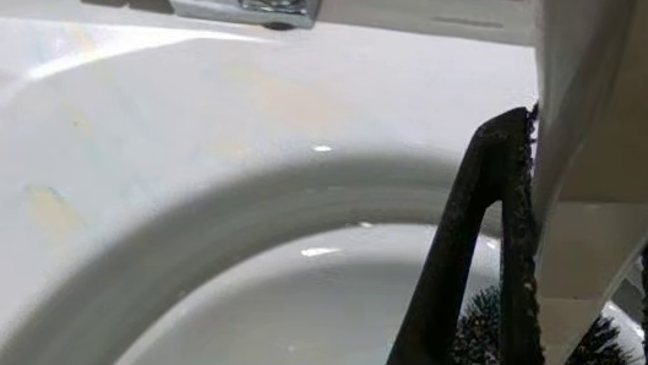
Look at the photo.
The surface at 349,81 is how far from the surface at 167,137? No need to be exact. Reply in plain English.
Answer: Looks like 7cm.
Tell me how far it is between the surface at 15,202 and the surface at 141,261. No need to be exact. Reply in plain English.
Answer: The distance is about 5cm.
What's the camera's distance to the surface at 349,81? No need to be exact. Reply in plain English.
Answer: Somewhere near 30cm.
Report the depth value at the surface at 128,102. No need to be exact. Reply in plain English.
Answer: Estimated at 32cm.
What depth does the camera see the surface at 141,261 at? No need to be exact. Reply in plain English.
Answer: Around 32cm.
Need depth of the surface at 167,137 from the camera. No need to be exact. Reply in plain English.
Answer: About 31cm from the camera.
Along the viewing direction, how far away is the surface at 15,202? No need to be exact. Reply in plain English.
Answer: Its depth is about 31cm.
